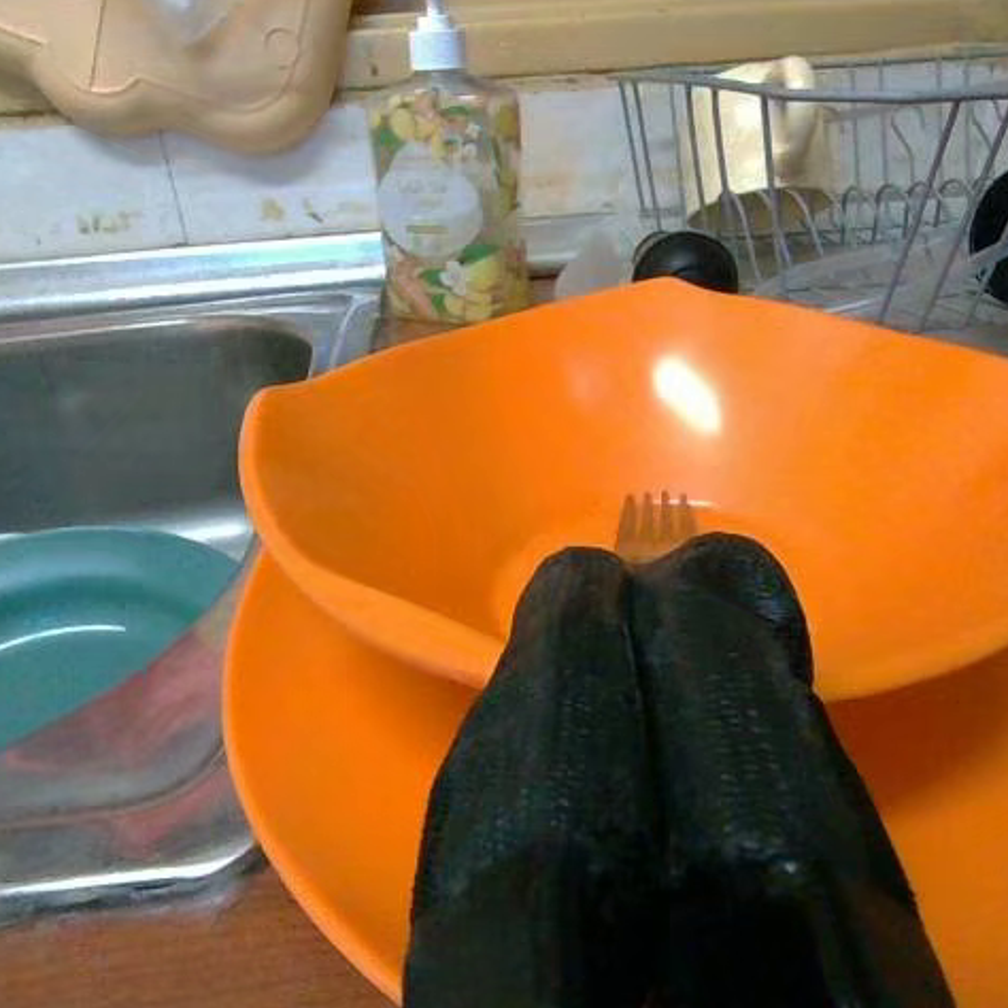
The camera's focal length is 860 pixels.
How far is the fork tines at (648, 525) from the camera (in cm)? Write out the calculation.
Actual span ≈ 2.5 cm
Edge pixels: (617, 530), (697, 519)
Span in pixels = sqrt((697 - 617)^2 + (530 - 519)^2) = 81 px
Distance from the camera = focal length * actual span / span in pixels = 860 * 2.5 / 81 = 26.5 cm
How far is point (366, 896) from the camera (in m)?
0.154
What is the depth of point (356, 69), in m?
0.551
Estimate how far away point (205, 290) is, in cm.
55.3
